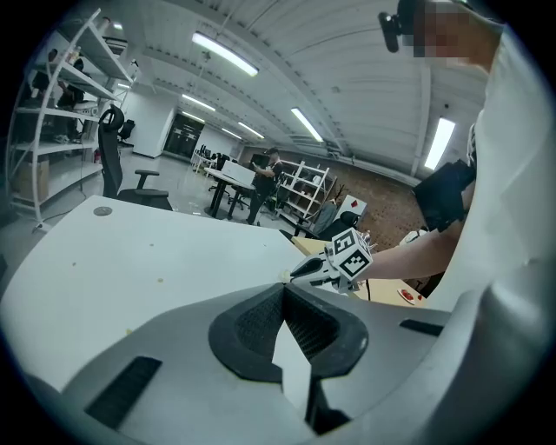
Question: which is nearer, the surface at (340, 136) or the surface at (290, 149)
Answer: the surface at (340, 136)

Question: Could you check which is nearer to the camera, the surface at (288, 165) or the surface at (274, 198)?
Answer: the surface at (274, 198)

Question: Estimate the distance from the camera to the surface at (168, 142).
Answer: 4.21 metres

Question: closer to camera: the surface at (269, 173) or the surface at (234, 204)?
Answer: the surface at (269, 173)

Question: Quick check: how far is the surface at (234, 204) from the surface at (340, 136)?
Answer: 3.10 metres

